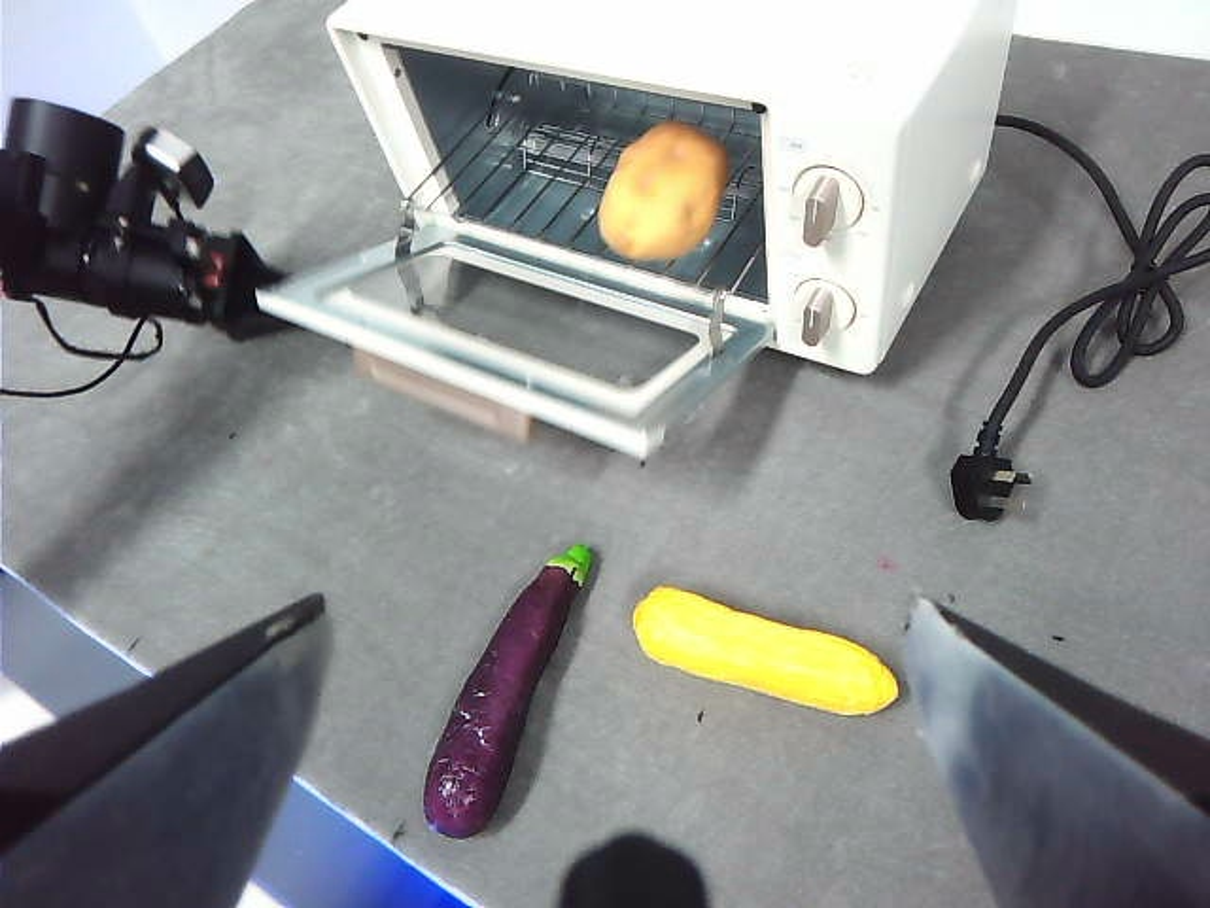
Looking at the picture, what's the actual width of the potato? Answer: Approximately 6.4 cm.
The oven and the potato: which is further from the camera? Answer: The potato.
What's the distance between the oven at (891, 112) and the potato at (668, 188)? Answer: Approximately 13.4 cm.
